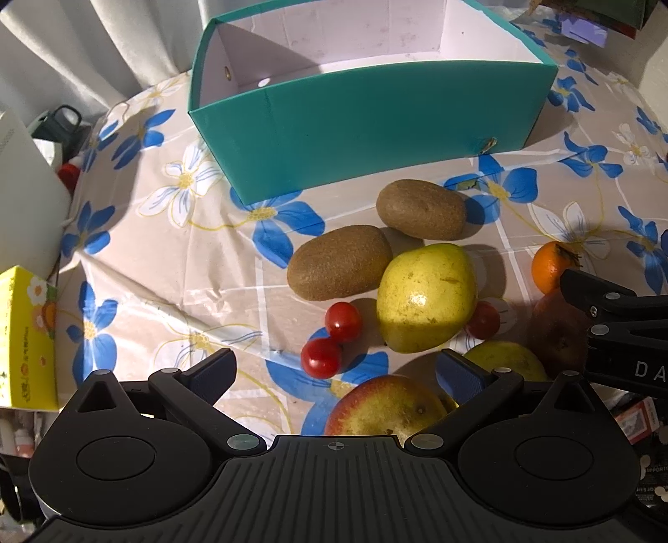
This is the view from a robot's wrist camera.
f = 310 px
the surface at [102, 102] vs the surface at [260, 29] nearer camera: surface at [260, 29]
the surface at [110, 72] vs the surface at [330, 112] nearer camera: surface at [330, 112]
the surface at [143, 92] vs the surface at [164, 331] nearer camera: surface at [164, 331]
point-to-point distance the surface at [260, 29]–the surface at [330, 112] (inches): 8.2
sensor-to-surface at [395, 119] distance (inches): 8.0
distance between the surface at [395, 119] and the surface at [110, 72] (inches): 18.7
